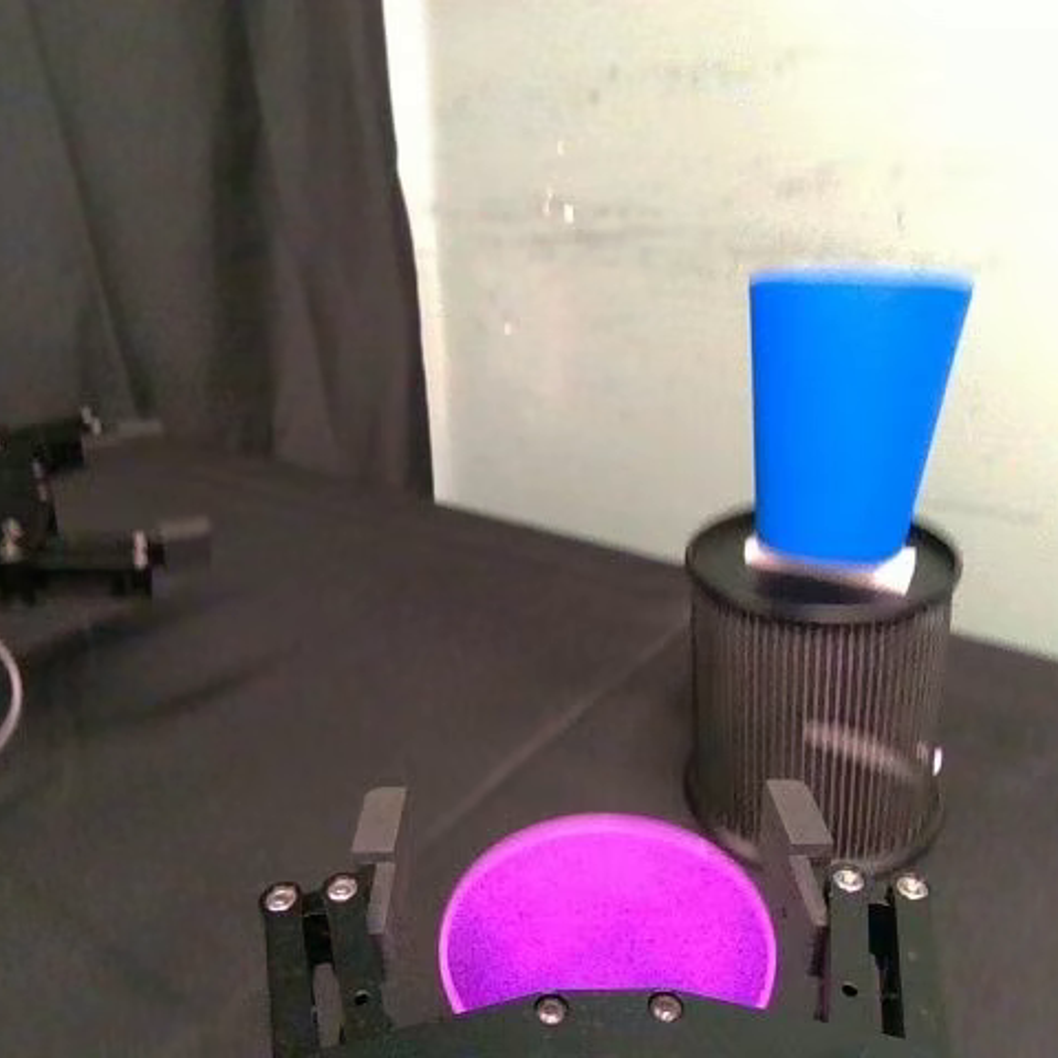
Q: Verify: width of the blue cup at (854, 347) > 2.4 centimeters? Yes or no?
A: Yes.
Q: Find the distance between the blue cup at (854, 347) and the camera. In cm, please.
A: 23.4 centimeters.
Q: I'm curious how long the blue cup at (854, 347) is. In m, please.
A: 0.082 meters.
